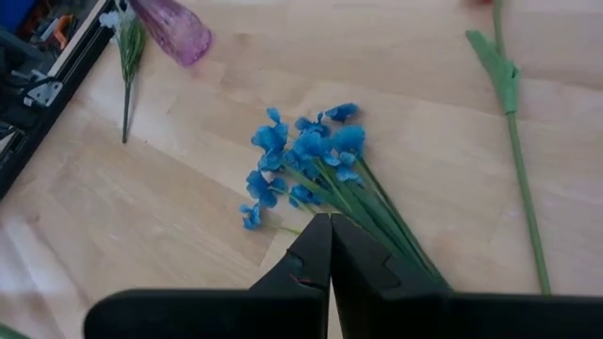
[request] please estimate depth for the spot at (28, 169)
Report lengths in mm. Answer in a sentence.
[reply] The camera is separated from the spot at (28, 169) by 554 mm.
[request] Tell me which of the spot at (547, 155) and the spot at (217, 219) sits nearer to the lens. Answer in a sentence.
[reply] For the spot at (547, 155) versus the spot at (217, 219), closer to the camera is the spot at (547, 155).
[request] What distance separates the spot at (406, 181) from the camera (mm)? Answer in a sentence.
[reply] The spot at (406, 181) appears at a camera distance of 238 mm.
